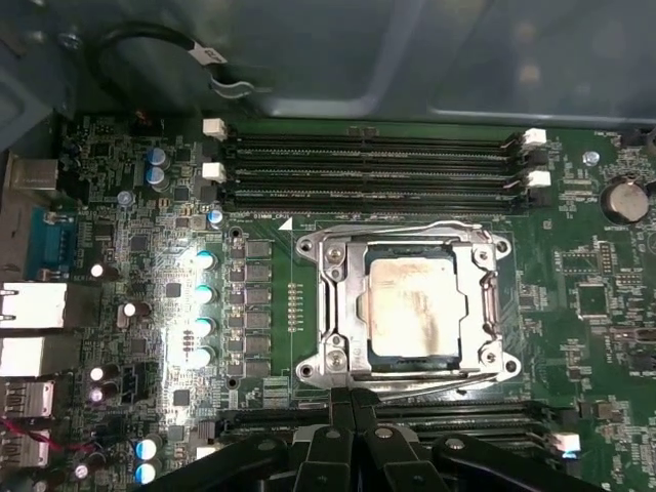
Prompt: More than 28 cm between the camera and the surface at 463,138? Return JSON.
Response: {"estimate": false}

Prompt: distance from camera to the green motherboard at 134,174? Give it in centimetres. Return JSON.
Response: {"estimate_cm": 18.6}

Prompt: Need the farther of the surface at 187,319 and the surface at 485,24 from the camera. Return JSON.
Response: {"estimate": "surface at 187,319"}

Prompt: Give me the depth of the surface at 453,196. Give it in centimetres. Return JSON.
Response: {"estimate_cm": 19.6}

